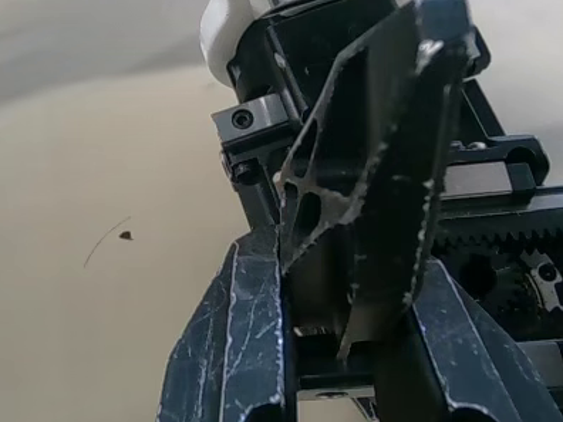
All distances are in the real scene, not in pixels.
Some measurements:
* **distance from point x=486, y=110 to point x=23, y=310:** 14.6 cm.
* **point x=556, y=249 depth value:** 10.2 cm.
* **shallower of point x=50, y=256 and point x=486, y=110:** Point x=486, y=110.
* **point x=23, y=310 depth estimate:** 17.4 cm.
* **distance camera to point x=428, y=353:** 6.5 cm.
